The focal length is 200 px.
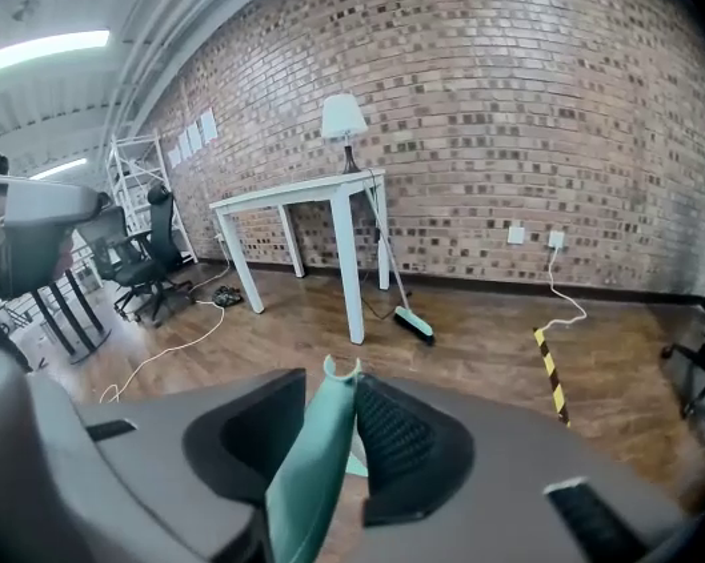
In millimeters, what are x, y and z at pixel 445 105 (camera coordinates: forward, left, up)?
(741, -475, 844)

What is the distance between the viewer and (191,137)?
1331mm

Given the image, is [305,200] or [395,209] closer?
[305,200]

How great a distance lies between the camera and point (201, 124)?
1.22m

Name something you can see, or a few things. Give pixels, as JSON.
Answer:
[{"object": "dustpan", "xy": [309, 490]}]

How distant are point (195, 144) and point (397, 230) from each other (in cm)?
205.8

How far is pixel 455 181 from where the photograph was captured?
0.92m

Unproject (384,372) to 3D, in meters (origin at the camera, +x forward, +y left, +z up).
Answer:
(0.802, -0.136, -0.376)

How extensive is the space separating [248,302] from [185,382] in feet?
2.31

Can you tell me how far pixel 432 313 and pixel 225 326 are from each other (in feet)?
4.07

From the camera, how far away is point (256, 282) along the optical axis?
5.286 ft

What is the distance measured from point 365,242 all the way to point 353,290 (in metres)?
0.57

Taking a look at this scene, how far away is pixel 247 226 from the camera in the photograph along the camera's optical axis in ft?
5.37

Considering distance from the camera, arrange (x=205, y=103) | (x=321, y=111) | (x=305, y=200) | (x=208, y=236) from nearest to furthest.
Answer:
(x=305, y=200) < (x=321, y=111) < (x=205, y=103) < (x=208, y=236)

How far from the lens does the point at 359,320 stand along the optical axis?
0.90 metres

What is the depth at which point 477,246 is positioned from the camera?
3.411ft

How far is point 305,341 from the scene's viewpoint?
98.9cm

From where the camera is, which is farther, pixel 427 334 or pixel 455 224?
pixel 455 224
